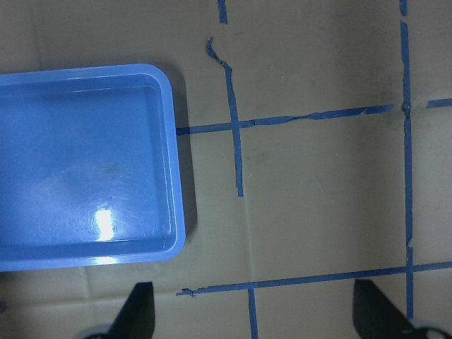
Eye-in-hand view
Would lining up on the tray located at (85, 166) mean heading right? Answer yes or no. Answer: No.
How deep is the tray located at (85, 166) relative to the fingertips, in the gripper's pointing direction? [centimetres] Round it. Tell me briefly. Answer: Roughly 31 centimetres ahead of the tips.
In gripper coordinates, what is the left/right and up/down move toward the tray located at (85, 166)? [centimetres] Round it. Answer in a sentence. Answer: You'd move 21 centimetres to the left and 3 centimetres up.
